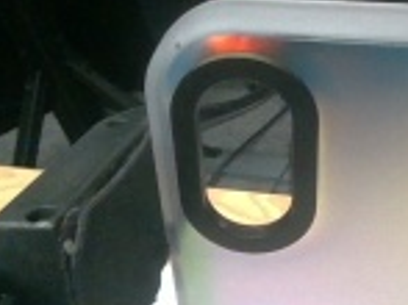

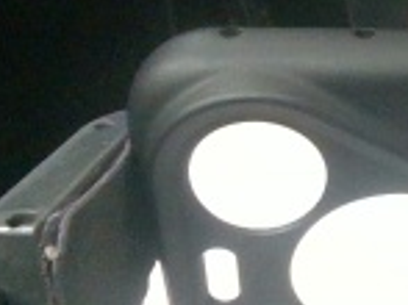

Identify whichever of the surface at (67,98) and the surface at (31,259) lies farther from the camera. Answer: Probably the surface at (67,98).
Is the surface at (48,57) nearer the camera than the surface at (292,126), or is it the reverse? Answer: It looks like the surface at (292,126) is nearer.
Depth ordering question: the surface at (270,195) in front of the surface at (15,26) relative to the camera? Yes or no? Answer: yes
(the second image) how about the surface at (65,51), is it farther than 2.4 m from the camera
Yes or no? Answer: no
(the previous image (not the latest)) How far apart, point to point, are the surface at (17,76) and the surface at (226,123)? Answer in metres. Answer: About 0.543 m apart.
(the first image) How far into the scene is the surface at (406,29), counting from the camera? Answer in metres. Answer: Somewhere near 0.064 m.
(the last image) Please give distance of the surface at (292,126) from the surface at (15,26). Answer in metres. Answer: 1.301 m or so.
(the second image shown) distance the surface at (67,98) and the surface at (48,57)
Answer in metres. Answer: 0.104 m or so.
